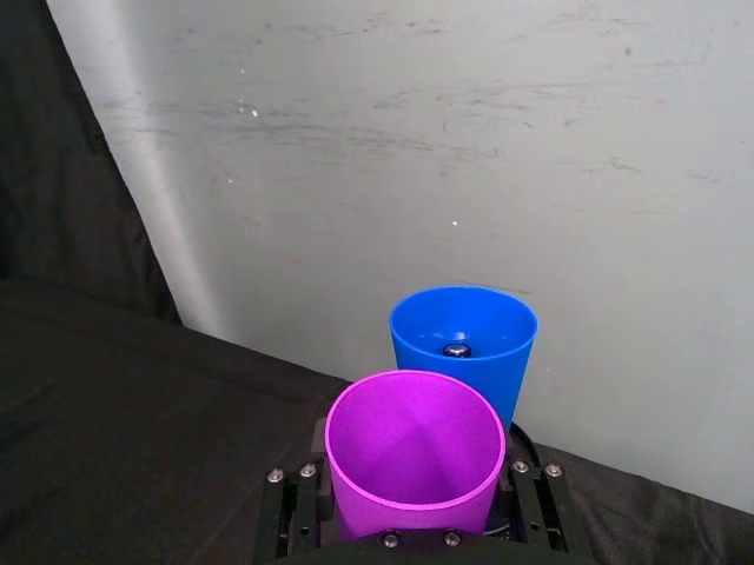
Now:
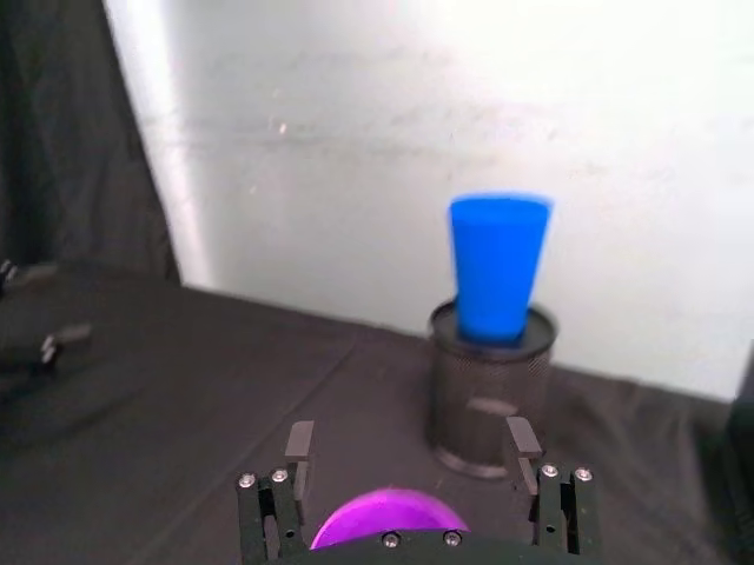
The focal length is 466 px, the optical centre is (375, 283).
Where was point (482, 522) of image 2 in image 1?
out of view
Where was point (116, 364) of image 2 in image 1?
[42, 438]
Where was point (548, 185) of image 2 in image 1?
[560, 185]
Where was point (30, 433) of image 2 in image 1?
out of view
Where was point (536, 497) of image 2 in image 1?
on the gripper
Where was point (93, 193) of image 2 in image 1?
[53, 195]
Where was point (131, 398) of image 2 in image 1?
[47, 495]
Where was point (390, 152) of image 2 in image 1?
[375, 142]
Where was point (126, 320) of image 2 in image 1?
[68, 368]
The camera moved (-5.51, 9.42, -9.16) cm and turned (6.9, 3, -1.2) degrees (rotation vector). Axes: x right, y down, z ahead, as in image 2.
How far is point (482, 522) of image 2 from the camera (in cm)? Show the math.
Same point in image 1: out of view, so can't triangulate
Estimated depth ≈ 28.2 cm
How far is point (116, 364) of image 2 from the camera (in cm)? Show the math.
Same point in image 1: (42, 438)
Lens distortion: small
Without the rotation = (42, 438) rotated by (-6.9, -3, 1.2) degrees = (-19, 503)
Parallax in y = 503 − 364 = 139 px
Pixels from centre = 503 − 283 = 220 px
Depth = (focal length × move down − pixels from centre × move ahead) / parallax = (466 × 9.42 − 220 × (-9.16)) / 139 = (4389.72 − (-2015.2)) / 139 = 6404.92 / 139 = 46.1 cm
